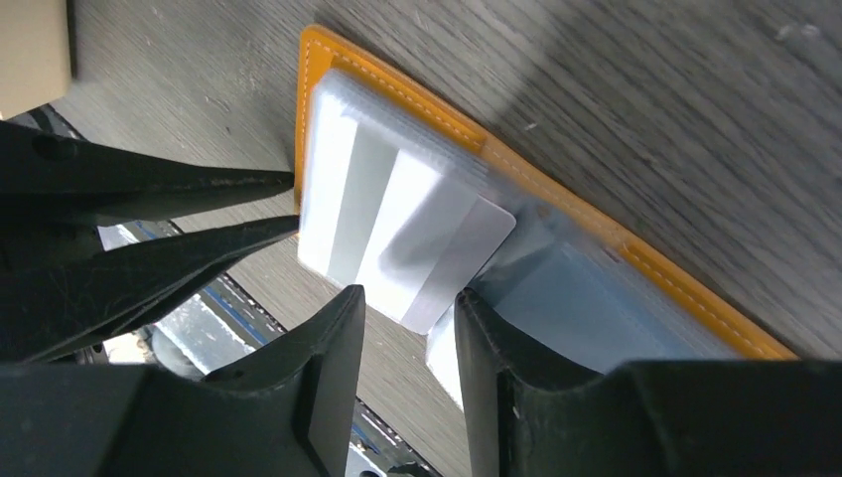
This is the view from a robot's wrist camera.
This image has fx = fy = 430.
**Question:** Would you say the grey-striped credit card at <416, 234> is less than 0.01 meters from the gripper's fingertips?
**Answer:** nope

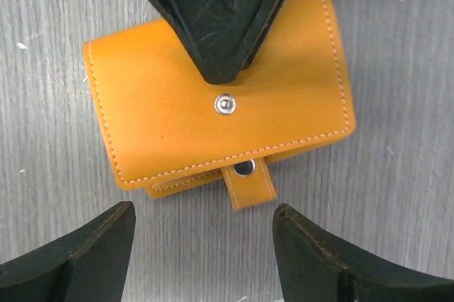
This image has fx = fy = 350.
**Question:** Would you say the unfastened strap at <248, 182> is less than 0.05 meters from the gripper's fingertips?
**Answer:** yep

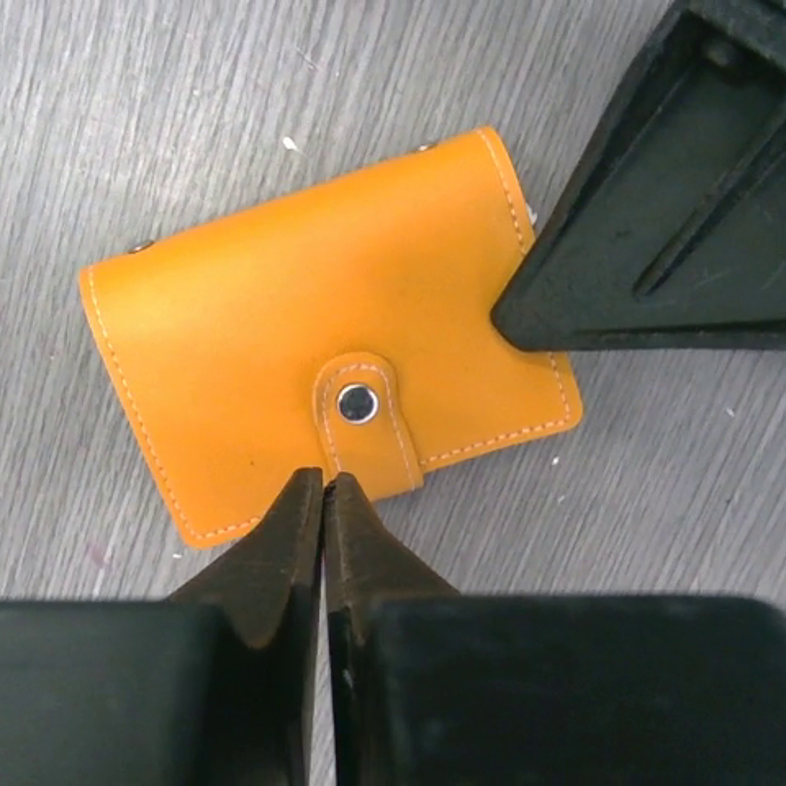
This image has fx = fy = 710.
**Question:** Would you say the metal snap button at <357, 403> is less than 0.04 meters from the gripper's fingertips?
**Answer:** yep

